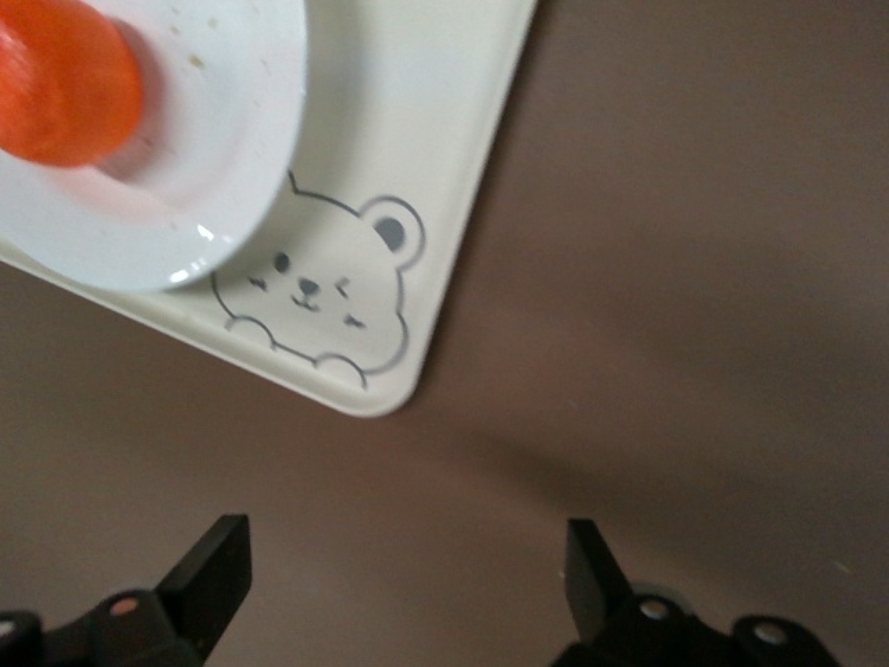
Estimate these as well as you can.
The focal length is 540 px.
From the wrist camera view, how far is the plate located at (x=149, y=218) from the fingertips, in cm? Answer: about 21.6 centimeters
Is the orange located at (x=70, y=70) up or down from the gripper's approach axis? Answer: up
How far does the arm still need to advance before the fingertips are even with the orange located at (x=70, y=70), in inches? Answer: about 3.2 inches
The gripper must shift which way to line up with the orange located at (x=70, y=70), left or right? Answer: left
